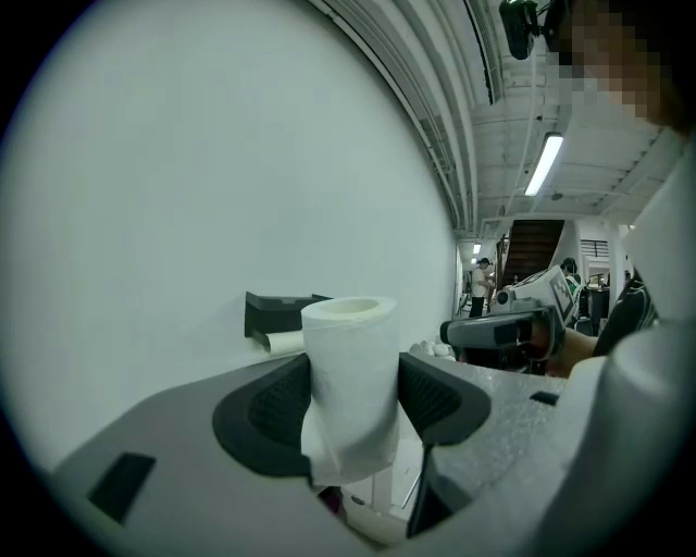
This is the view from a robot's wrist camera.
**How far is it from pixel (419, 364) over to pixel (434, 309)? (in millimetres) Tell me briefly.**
A straight line from pixel (419, 364) to pixel (434, 309) would be 1957 millimetres long.

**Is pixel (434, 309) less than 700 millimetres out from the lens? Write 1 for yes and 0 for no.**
0

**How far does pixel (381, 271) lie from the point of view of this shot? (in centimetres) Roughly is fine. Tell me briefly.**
Measured from the camera, pixel (381, 271) is 72 centimetres away.

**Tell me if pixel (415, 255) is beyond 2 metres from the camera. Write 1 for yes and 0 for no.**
0

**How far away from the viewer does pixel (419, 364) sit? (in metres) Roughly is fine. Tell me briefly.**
The depth of pixel (419, 364) is 0.07 metres.

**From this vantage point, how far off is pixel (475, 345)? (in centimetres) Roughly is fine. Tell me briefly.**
Seen from the camera, pixel (475, 345) lies at a depth of 13 centimetres.

